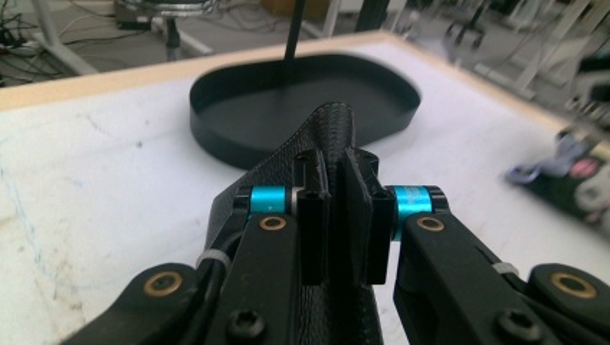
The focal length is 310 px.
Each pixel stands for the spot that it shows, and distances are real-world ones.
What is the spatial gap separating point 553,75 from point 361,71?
121.09 inches

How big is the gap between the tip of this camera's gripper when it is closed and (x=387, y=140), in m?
0.271

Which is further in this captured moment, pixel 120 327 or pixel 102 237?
pixel 102 237

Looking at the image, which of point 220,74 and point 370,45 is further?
point 370,45

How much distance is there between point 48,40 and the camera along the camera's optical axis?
4.524 ft

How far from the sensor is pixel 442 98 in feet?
1.589

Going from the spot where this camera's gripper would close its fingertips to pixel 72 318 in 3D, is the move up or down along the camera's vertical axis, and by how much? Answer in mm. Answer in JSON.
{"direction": "down", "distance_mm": 74}

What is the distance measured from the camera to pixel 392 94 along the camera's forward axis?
43.9cm

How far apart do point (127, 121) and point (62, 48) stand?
152.6 centimetres

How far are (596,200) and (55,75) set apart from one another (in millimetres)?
1729

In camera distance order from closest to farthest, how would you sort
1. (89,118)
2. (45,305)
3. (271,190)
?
1. (271,190)
2. (45,305)
3. (89,118)

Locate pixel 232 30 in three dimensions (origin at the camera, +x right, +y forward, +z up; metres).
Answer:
(-0.503, 2.153, 0.981)

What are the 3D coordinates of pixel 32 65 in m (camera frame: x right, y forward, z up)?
(-1.162, 1.322, 0.457)

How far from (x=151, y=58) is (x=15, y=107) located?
1526mm

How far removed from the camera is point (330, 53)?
437 millimetres

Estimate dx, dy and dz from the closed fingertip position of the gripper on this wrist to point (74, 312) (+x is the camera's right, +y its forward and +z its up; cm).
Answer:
(-13.9, 6.1, -7.1)

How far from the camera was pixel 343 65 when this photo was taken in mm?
455

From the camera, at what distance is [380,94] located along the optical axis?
17.51 inches

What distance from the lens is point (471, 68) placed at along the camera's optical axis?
245.0 cm

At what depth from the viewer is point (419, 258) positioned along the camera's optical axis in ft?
0.217

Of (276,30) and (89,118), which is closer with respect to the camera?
(89,118)

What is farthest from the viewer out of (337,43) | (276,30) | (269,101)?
(276,30)

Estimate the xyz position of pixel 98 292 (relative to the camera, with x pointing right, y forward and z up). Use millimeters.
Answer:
(-123, 184, -71)

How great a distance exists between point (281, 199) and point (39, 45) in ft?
6.186

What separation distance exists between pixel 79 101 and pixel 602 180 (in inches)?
20.22

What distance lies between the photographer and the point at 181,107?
0.331 metres

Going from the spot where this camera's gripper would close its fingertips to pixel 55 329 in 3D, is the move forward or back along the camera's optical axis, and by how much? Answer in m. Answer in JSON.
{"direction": "forward", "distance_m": 0.053}
